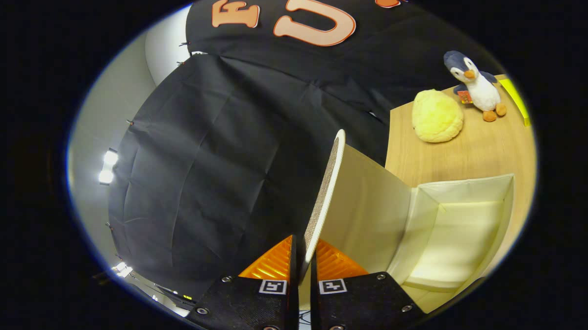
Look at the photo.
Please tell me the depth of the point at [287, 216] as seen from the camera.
79.0 cm
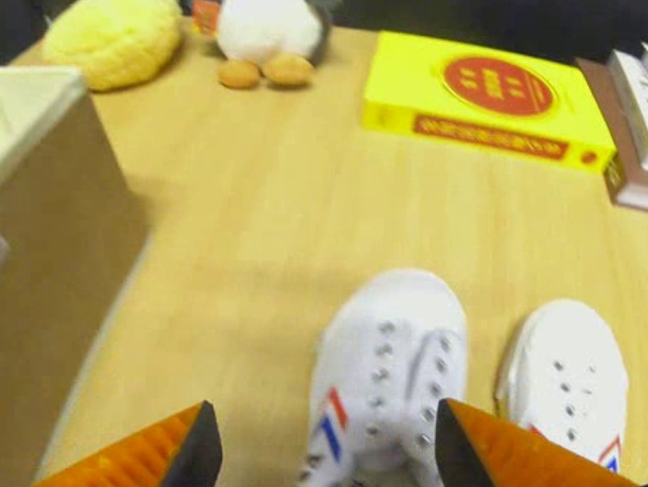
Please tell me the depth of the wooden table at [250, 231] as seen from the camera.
35.8 cm
